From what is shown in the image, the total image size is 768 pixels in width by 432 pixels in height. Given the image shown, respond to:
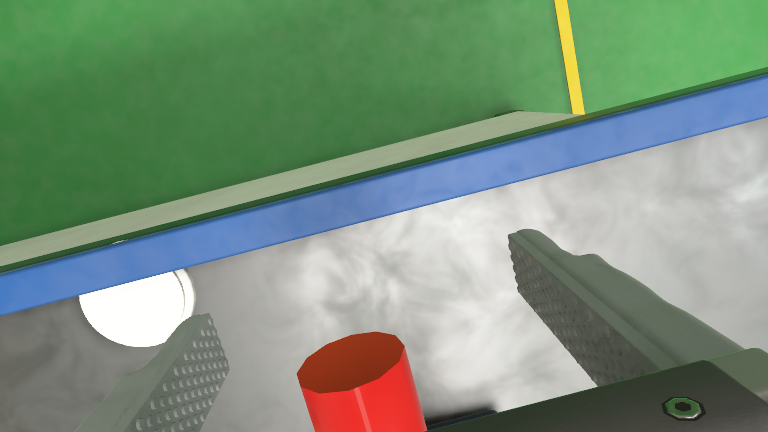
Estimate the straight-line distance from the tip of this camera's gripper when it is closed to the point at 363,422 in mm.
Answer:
62

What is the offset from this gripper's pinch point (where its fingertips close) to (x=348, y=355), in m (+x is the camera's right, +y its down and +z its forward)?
(-0.010, 0.034, 0.053)

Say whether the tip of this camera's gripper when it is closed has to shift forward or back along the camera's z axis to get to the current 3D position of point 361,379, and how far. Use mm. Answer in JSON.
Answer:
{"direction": "forward", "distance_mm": 29}

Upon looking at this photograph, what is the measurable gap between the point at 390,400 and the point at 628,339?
135 mm

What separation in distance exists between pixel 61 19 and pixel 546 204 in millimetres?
1245

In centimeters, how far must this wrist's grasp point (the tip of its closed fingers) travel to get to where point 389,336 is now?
6.8

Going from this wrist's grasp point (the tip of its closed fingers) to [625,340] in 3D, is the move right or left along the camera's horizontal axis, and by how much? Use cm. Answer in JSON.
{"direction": "right", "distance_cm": 5.5}

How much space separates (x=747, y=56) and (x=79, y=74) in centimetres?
166.3

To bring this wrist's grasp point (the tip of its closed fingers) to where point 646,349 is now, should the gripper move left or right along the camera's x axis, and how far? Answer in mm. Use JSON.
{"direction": "right", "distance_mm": 56}

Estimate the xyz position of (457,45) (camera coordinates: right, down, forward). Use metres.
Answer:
(0.181, -0.421, 1.227)

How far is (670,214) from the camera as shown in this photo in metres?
0.45

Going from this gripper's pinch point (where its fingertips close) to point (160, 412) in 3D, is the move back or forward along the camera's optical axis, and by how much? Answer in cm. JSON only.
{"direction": "back", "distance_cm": 5.2}

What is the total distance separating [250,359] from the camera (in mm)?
465

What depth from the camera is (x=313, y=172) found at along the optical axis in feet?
3.37

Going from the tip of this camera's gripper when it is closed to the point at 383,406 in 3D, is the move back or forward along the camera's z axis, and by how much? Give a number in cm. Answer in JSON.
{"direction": "forward", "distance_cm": 2.9}

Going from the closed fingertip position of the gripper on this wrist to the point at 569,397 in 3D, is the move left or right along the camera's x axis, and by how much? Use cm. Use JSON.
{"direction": "right", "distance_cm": 3.3}

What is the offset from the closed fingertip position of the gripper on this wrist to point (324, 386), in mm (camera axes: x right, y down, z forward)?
(-19, 42, 32)

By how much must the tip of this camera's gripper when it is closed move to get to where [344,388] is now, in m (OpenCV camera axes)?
(-0.010, 0.041, 0.026)

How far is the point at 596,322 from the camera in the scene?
0.371 feet

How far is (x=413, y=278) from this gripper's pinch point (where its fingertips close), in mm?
275
